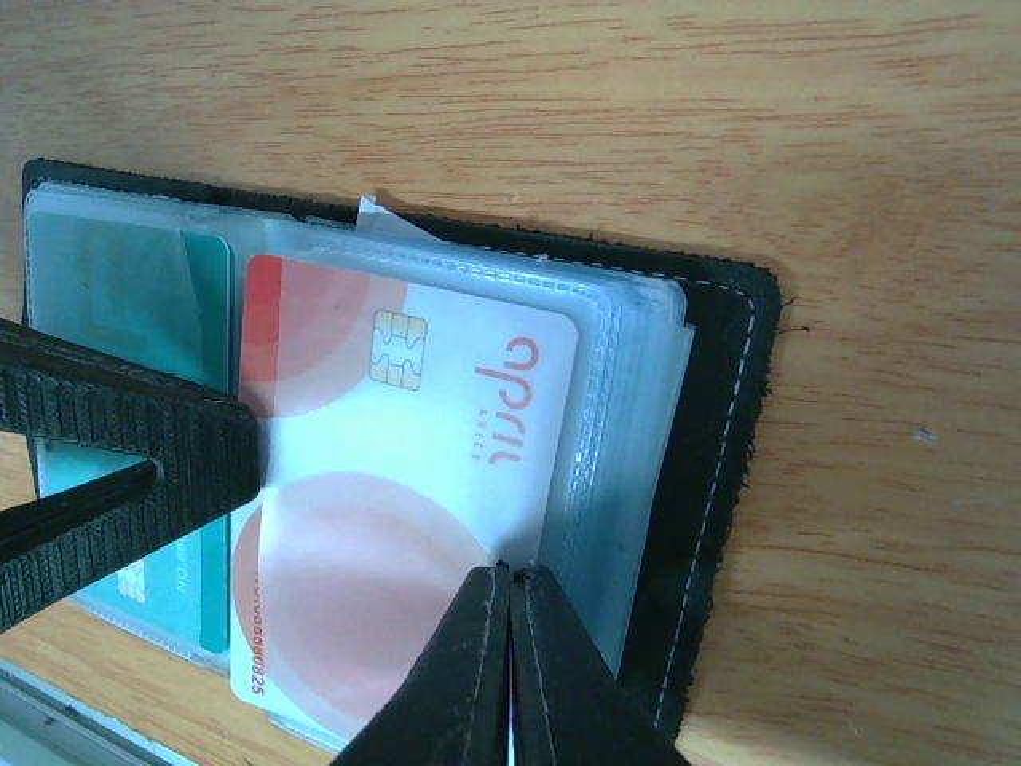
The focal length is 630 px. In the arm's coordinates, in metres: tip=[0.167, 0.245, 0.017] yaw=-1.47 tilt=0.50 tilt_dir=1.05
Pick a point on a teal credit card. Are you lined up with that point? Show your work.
Teal credit card: pixel (120, 305)
Where the gripper would land: (537, 570)
Offset right in the image ≈ -0.083 m
Offset up in the image ≈ 0.043 m
Image right, in the arm's axes = (cos(yaw), sin(yaw)) = (cos(-1.47), sin(-1.47)) = (0.101, -0.995)
Image up, in the arm's axes = (-sin(yaw), cos(yaw)) = (0.995, 0.101)
Move = offset right × image right + offset up × image up = -0.083 × (0.101, -0.995) + 0.043 × (0.995, 0.101) = (0.034, 0.087) m
Target = tip + move = (0.167, 0.245) + (0.034, 0.087) = (0.201, 0.332) m
Length of the move = √(0.034² + 0.087²) = 0.093 m
Lined up (within 0.02 m)? 0.093 ≥ 0.02, so no
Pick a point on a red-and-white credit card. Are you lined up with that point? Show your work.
Red-and-white credit card: pixel (417, 463)
Where the gripper would land: (537, 570)
Offset right in the image ≈ -0.015 m
Offset up in the image ≈ 0.020 m
Image right, in the arm's axes = (cos(yaw), sin(yaw)) = (cos(-1.47), sin(-1.47)) = (0.101, -0.995)
Image up, in the arm's axes = (-sin(yaw), cos(yaw)) = (0.995, 0.101)
Move = offset right × image right + offset up × image up = -0.015 × (0.101, -0.995) + 0.020 × (0.995, 0.101) = (0.018, 0.017) m
Target = tip + move = (0.167, 0.245) + (0.018, 0.017) = (0.185, 0.262) m
Length of the move = √(0.018² + 0.017²) = 0.025 m
Lined up (within 0.02 m)? 0.025 ≥ 0.02, so no
